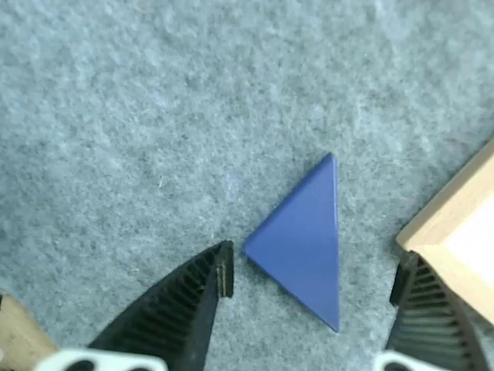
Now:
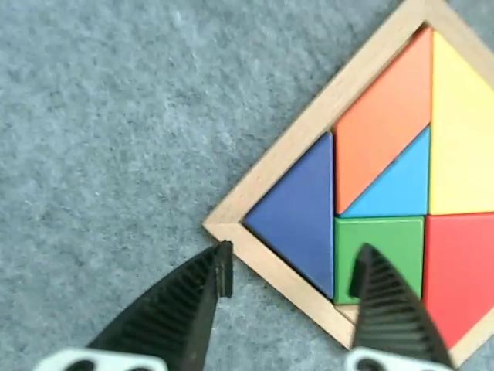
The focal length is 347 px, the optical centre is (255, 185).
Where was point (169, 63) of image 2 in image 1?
[364, 60]
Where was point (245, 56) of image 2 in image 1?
[453, 48]
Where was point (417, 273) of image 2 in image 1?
out of view
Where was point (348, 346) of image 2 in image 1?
out of view
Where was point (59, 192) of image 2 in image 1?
[236, 208]
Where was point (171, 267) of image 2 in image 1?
[353, 286]
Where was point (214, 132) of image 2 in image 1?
[411, 137]
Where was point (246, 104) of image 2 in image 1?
[451, 103]
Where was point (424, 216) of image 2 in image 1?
out of view
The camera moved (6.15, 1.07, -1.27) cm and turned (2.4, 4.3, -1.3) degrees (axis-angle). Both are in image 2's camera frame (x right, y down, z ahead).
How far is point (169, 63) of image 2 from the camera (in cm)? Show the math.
Match in image 1: (364, 60)
Lens distortion: small
Corrected for the turn = (364, 60) rotated by (-2.4, -4.3, 1.3) degrees = (337, 81)
Parallax in x = 337 − 169 = 168 px
Pixels from centre = 337 − 255 = 82 px
Depth = (focal length × move right − pixels from centre × move ahead) ÷ parallax = (347 × 6.15 − 82 × (-1.27)) ÷ 168 = (2134.05 − (-104.14)) ÷ 168 = 2238.19 ÷ 168 = 13.3 cm
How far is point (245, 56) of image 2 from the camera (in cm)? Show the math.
Match in image 1: (453, 48)
Lens distortion: small
Corrected for the turn = (453, 48) rotated by (-2.4, -4.3, 1.3) degrees = (420, 73)
Parallax in x = 420 − 245 = 175 px
Pixels from centre = 420 − 255 = 165 px
Depth = (focal length × move right − pixels from centre × move ahead) ÷ parallax = (347 × 6.15 − 165 × (-1.27)) ÷ 175 = (2134.05 − (-209.55)) ÷ 175 = 2343.6 ÷ 175 = 13.4 cm
